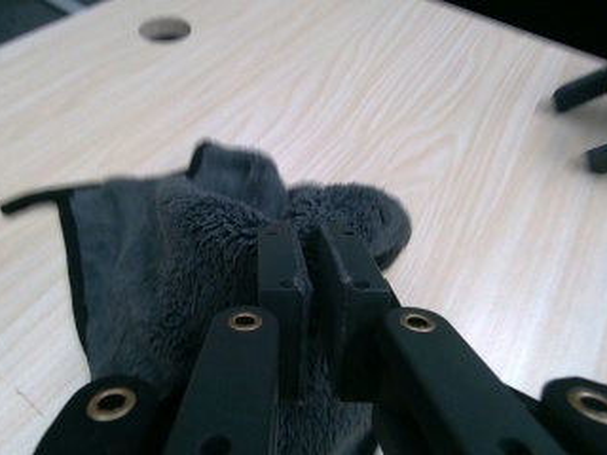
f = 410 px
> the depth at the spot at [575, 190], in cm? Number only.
31.8
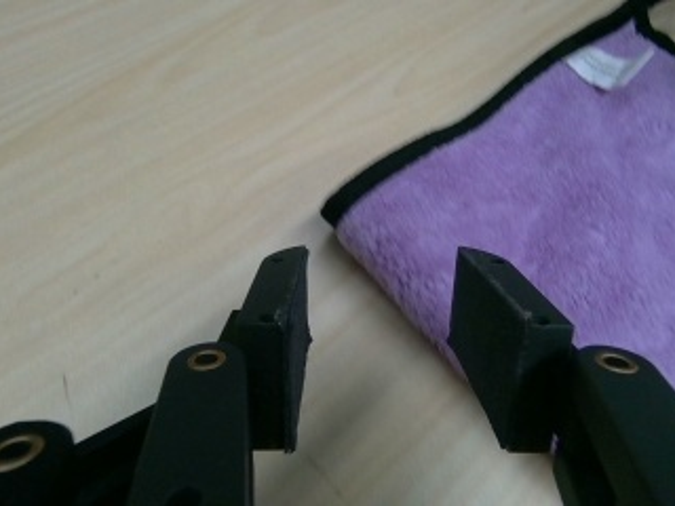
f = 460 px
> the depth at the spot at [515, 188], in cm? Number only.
16.6
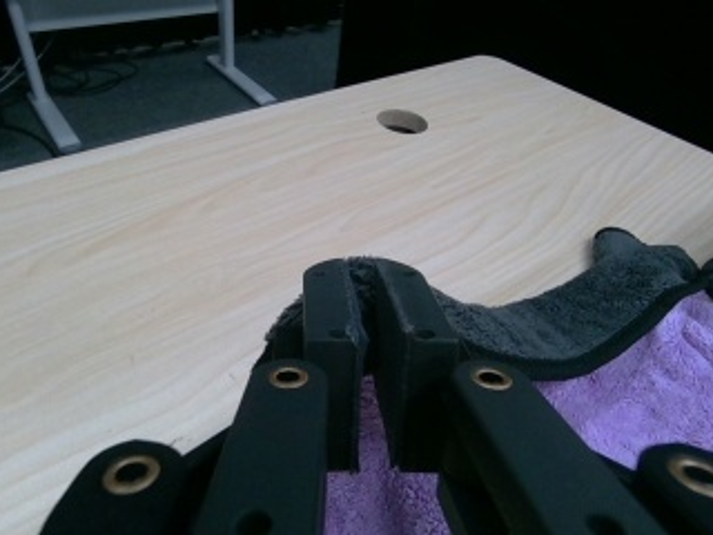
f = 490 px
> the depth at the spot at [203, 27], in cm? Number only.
232.6
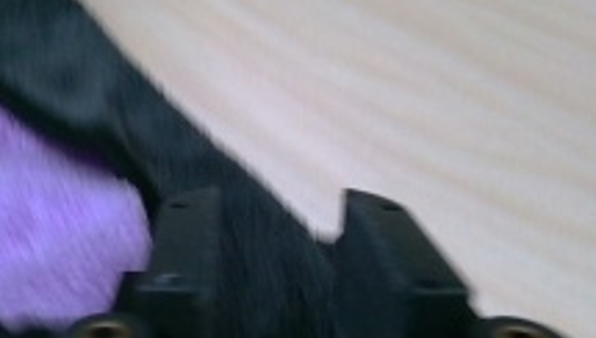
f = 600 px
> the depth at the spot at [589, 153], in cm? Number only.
22.3
